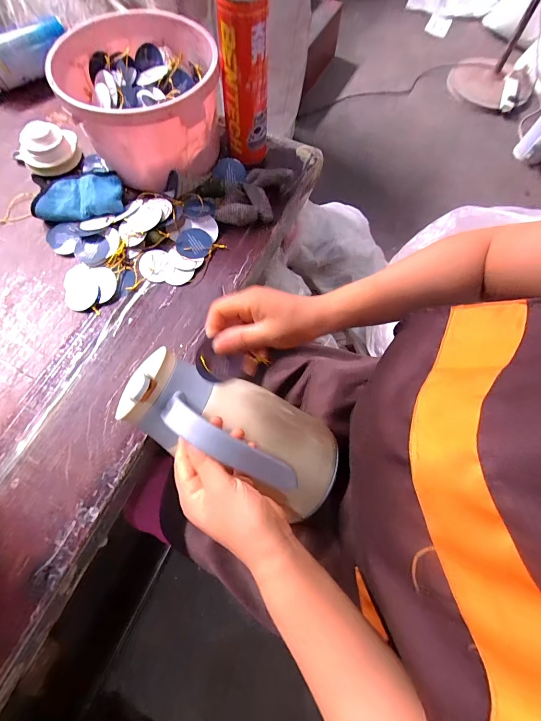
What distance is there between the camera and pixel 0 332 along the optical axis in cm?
42.5

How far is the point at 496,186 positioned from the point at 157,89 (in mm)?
1513

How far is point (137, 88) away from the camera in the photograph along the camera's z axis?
1.526ft

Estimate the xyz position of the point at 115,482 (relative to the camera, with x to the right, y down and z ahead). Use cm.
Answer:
(-17.9, 14.0, 36.3)

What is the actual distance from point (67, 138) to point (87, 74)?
0.317ft

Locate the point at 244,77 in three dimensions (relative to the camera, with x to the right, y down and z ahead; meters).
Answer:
(-0.035, -0.378, 0.421)

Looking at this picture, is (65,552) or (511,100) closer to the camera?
(65,552)

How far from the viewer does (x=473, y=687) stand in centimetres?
16.8

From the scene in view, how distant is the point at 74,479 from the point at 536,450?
1.389 feet

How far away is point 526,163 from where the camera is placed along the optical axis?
132.7 cm

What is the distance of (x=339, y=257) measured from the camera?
66.9 centimetres

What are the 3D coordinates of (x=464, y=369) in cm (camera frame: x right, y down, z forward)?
(13.2, 0.6, 21.4)

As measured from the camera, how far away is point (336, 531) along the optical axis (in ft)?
1.339

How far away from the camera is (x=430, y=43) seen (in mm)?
1336

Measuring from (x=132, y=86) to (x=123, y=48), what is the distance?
0.205 ft

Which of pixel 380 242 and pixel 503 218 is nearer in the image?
pixel 503 218

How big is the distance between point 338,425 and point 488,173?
61.94 inches

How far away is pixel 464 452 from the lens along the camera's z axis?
169 mm

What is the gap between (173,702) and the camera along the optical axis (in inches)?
34.02

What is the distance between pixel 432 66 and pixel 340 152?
47.4 centimetres

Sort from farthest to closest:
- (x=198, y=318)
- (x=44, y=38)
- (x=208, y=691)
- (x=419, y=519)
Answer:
1. (x=208, y=691)
2. (x=44, y=38)
3. (x=198, y=318)
4. (x=419, y=519)

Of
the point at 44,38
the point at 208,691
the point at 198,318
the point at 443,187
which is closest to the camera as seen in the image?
the point at 198,318

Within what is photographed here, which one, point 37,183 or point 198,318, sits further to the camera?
point 37,183
